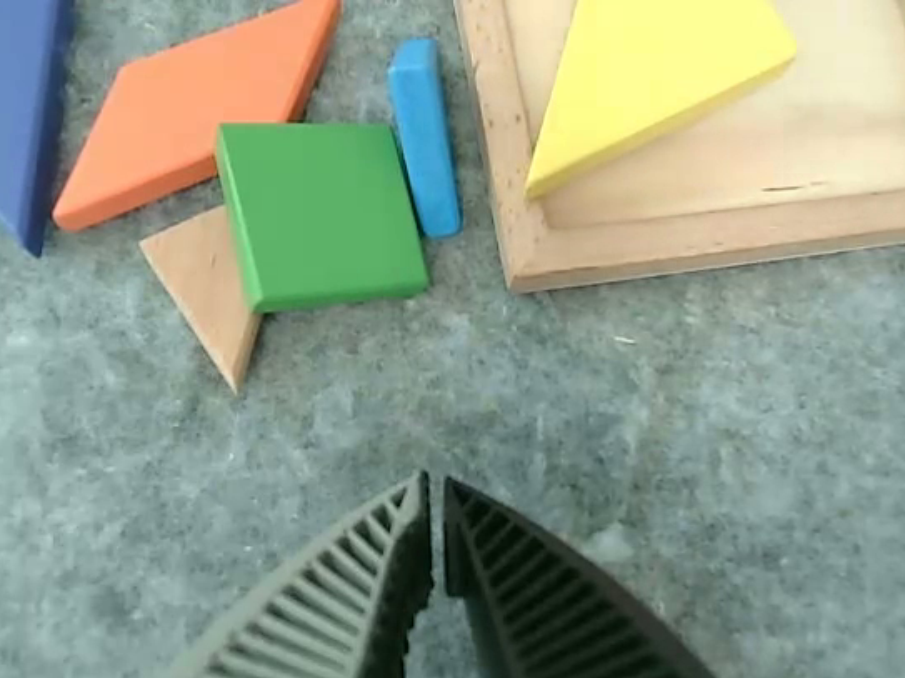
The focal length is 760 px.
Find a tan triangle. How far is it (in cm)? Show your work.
Pixel: (209, 299)
Endpoints: (181, 223), (246, 370)
Span in pixels = √((246 − 181)² + (370 − 223)²) = 161 px
Real span ≈ 3.3 cm
Distance = focal length × real span / span in pixels = 760 × 3.3 / 161 = 15.6 cm
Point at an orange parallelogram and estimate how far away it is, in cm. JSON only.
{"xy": [192, 109], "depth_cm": 16.0}
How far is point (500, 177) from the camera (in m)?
0.160
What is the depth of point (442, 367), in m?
0.159
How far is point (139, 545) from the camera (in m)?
0.147
